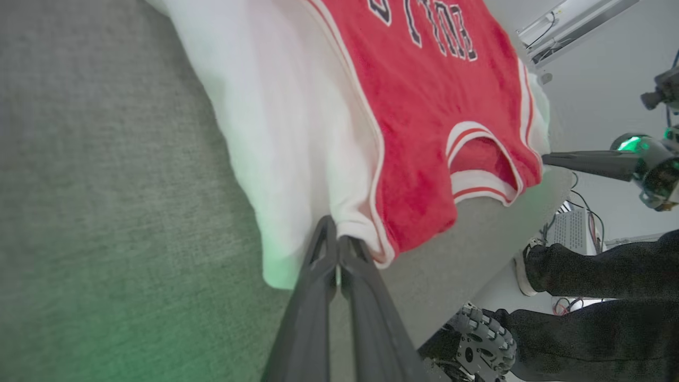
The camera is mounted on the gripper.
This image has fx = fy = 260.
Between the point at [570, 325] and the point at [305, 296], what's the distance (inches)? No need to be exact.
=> 24
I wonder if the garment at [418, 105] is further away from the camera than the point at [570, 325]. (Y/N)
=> N.
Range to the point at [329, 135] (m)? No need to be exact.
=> 0.13
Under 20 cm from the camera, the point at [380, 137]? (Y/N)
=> Y.
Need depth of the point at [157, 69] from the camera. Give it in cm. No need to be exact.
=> 10
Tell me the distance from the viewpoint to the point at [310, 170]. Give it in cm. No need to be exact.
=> 11
